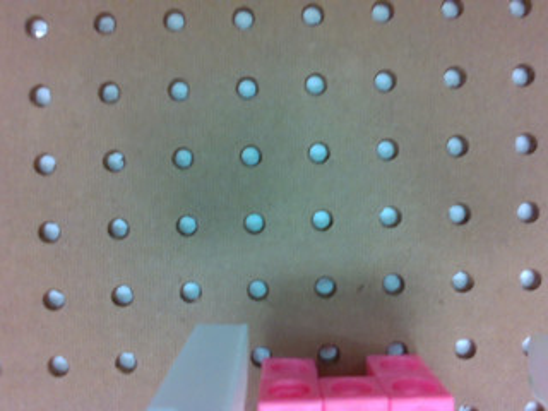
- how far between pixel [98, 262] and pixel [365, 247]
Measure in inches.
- 3.9 in
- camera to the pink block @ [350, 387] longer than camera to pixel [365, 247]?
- No
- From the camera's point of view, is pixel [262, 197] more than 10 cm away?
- Yes
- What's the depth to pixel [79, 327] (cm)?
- 19.7 cm
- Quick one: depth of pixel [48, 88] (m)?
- 0.194 m
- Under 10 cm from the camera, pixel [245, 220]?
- No
